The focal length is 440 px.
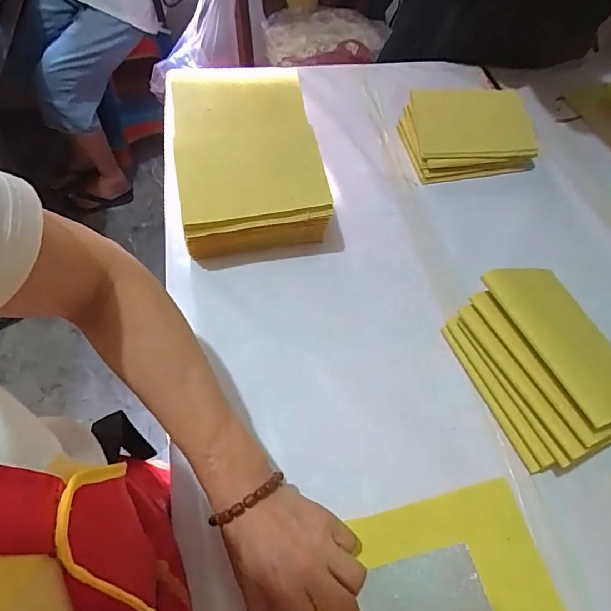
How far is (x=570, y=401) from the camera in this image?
0.382 meters

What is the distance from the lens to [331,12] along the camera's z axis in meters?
1.278

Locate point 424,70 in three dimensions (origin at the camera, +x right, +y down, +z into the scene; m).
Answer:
(0.205, -0.407, 0.764)

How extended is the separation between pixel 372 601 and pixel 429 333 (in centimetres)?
25.7

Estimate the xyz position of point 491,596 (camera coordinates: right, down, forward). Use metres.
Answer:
(0.150, 0.235, 0.357)

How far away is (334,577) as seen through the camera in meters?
0.306

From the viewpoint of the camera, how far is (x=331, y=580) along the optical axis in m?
0.304

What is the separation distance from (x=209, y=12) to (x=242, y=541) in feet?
4.265

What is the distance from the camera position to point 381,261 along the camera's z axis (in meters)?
0.525

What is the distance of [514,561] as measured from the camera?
1.203 feet

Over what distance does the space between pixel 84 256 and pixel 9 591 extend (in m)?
0.207

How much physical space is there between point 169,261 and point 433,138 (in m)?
0.384

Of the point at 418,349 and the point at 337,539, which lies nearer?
the point at 337,539

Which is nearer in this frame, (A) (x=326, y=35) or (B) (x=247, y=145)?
(B) (x=247, y=145)

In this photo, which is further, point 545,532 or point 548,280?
point 548,280

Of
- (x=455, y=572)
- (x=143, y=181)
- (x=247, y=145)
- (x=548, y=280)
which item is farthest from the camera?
(x=143, y=181)

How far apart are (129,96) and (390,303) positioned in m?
1.590

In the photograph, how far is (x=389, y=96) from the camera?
70.0cm

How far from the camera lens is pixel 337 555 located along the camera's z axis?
314 millimetres

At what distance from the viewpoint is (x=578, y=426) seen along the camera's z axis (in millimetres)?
372

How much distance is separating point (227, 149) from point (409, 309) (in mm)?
279

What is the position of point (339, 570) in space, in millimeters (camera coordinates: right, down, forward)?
(24, 185, 310)

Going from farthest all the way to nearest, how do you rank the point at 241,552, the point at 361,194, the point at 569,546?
the point at 361,194 > the point at 569,546 > the point at 241,552
